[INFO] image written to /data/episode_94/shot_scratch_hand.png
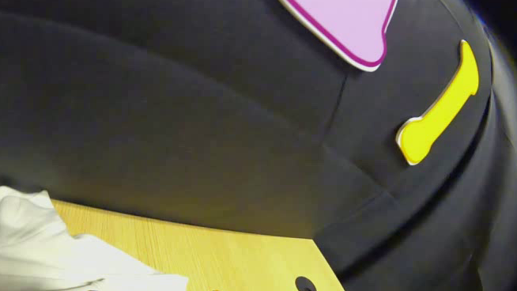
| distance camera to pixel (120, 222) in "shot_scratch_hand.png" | 282 millimetres |
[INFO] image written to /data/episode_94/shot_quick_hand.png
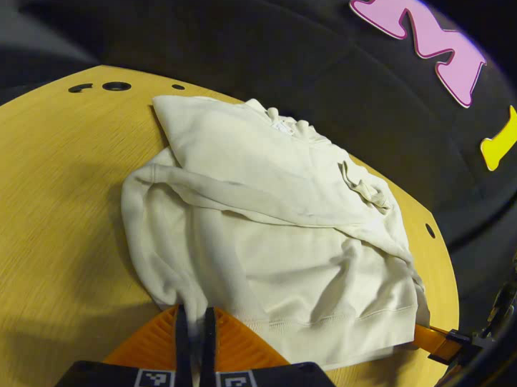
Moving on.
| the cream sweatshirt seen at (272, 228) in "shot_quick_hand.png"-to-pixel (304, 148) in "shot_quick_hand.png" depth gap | 159 millimetres |
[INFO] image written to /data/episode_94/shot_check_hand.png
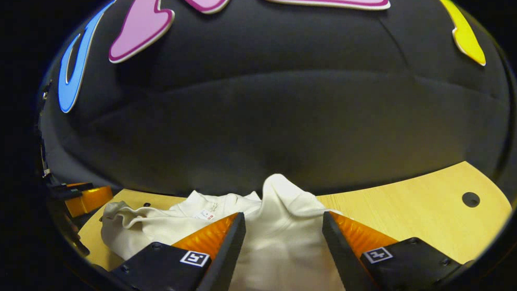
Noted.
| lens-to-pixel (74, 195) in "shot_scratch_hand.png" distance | 223 millimetres |
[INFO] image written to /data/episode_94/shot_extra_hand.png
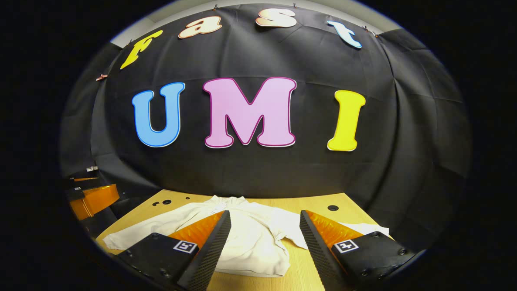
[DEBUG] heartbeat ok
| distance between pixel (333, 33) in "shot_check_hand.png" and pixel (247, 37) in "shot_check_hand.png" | 86 millimetres |
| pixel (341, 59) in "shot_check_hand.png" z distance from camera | 134 millimetres |
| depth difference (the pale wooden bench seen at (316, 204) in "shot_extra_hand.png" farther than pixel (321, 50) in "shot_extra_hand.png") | 169 millimetres |
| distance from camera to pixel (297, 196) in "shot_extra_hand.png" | 631 millimetres |
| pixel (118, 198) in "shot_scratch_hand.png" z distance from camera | 249 millimetres |
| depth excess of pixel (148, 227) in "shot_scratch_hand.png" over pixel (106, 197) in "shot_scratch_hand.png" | 66 millimetres |
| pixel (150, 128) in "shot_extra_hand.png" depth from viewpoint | 487 millimetres |
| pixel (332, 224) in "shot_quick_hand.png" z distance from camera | 249 millimetres |
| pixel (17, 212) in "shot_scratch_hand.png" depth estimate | 171 millimetres |
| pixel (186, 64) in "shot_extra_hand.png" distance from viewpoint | 401 millimetres |
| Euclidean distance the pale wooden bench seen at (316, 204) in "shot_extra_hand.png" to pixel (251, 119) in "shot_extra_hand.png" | 504 millimetres |
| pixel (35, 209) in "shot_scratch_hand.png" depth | 193 millimetres |
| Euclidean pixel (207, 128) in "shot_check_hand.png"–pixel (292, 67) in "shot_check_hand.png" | 134 millimetres |
